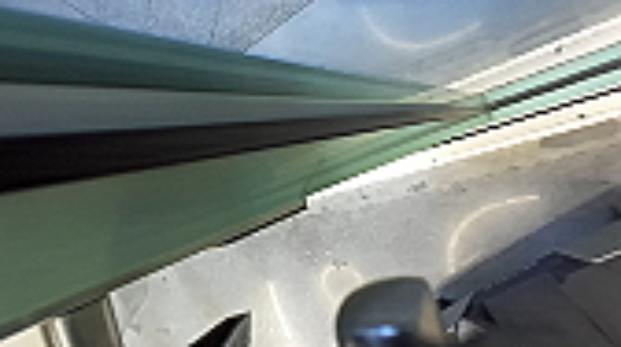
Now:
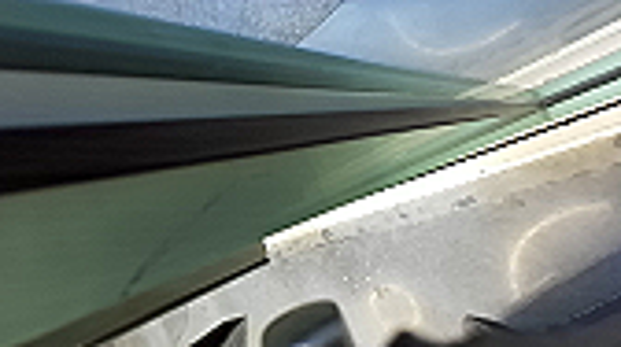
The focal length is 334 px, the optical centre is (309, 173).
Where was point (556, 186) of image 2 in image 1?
[492, 177]
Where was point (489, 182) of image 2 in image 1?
[439, 171]
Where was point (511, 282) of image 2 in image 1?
[450, 257]
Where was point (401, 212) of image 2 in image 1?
[363, 194]
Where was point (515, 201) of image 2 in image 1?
[459, 188]
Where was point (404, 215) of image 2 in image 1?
[365, 197]
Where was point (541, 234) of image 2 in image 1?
[477, 217]
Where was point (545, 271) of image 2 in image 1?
[476, 248]
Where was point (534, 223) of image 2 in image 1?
[473, 208]
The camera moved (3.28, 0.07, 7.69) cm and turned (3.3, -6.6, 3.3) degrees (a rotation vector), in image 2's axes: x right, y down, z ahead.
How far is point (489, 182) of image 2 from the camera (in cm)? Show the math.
In image 1: (439, 171)
Lens distortion: small
Corrected for the turn = (439, 171) rotated by (-3.3, 6.6, -3.3) degrees = (486, 182)
Shift in x = 486 - 489 = -3 px, too small to triangulate
Estimated depth: about 86.7 cm
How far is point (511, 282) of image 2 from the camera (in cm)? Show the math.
In image 1: (450, 257)
Lens distortion: small
Corrected for the turn = (450, 257) rotated by (-3.3, 6.6, -3.3) degrees = (506, 273)
Shift in y = 273 - 282 = -9 px, too small to triangulate
Estimated depth: about 89.3 cm
